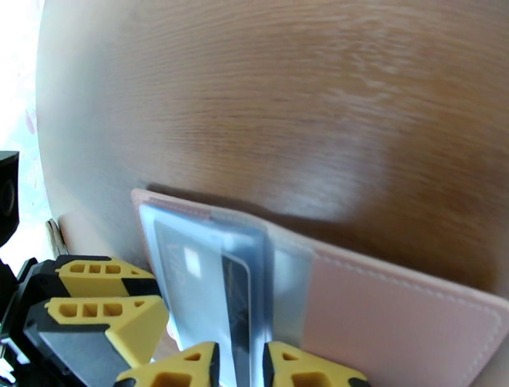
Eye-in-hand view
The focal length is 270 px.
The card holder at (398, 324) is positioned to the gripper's right.
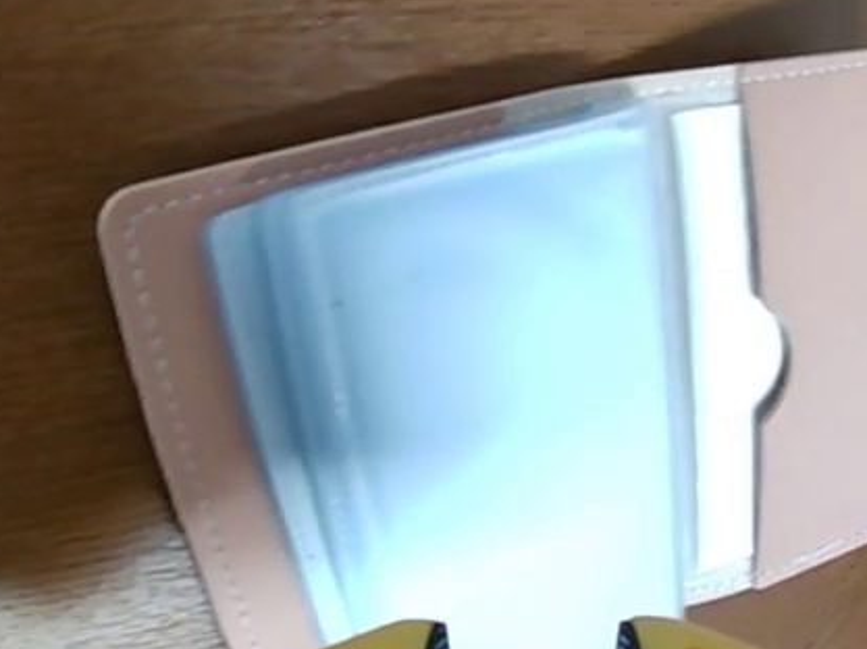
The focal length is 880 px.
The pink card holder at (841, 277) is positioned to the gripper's right.
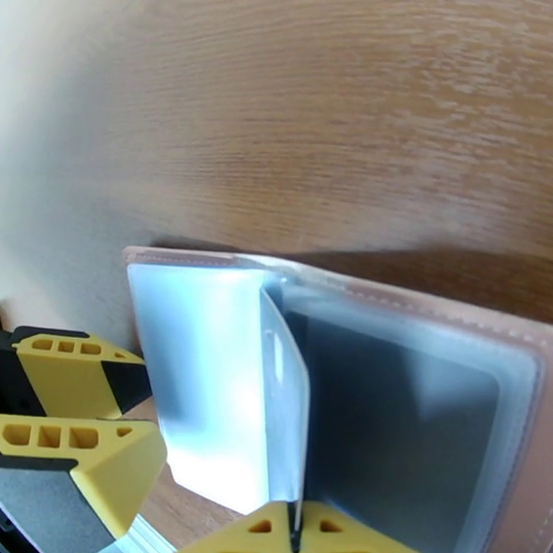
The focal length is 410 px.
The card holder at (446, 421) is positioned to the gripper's right.
